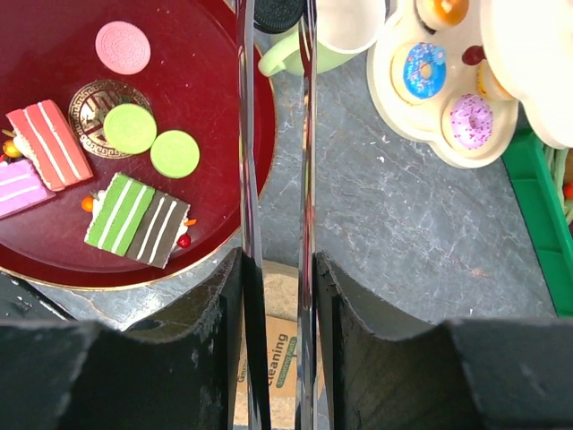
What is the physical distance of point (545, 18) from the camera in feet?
1.046

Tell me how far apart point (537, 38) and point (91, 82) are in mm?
406

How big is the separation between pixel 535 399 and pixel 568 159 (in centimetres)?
58.3

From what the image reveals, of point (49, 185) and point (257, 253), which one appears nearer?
point (257, 253)

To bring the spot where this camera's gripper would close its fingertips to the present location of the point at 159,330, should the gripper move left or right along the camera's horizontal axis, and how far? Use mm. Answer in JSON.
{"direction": "left", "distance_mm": 23}

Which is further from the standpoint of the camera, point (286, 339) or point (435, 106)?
point (435, 106)

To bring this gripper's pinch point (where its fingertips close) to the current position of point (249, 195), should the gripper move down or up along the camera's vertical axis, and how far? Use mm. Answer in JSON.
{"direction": "up", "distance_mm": 26}

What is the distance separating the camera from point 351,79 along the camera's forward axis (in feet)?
1.340

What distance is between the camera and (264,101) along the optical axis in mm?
355

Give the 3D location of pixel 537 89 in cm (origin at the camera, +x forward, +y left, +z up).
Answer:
(31.9, -23.2, 11.7)

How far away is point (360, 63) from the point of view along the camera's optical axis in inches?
16.18

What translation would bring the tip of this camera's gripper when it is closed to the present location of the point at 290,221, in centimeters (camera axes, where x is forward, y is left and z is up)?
(24.3, -0.8, 1.1)

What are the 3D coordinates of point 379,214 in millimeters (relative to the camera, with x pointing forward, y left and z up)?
(435, -117, 2)

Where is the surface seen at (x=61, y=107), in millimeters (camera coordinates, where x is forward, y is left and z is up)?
(301, 194, 94)

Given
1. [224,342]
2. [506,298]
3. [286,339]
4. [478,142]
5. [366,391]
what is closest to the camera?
[366,391]

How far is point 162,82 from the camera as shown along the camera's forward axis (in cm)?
33.0

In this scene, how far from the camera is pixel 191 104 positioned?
0.341 metres

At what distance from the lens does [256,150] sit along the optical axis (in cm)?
36.9

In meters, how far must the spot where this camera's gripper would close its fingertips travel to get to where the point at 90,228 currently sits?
0.215

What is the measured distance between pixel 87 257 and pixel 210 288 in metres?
0.267

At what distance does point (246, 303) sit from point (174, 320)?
56 millimetres

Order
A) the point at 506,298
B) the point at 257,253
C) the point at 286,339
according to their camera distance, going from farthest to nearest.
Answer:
the point at 506,298 > the point at 286,339 > the point at 257,253

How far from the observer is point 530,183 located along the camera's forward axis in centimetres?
48.4

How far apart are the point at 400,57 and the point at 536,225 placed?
32.9 centimetres

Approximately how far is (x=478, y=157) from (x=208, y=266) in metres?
0.384

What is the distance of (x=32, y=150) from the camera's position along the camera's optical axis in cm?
27.2
